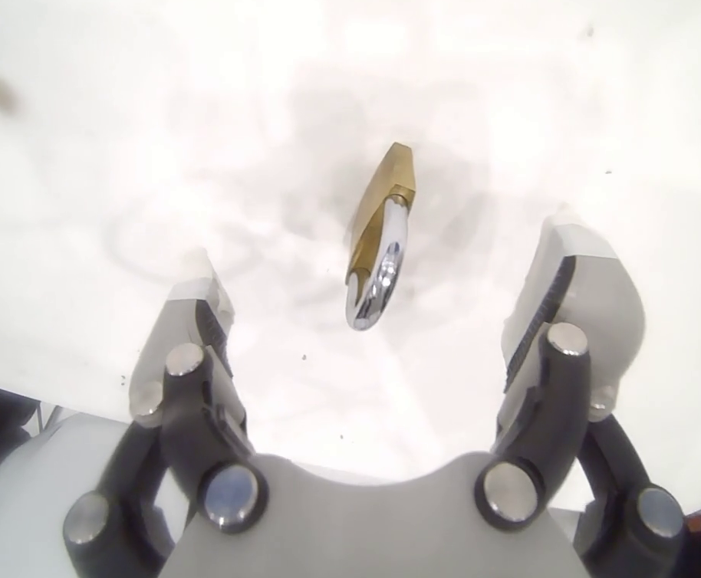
the spot at (529,90) depth (from camera) (centimetres): 10.9
the brass padlock located at (384,200) z-depth (centimetres): 10.9
the spot at (103,80) depth (centimetres): 12.4
the spot at (331,215) depth (centimetres): 15.3
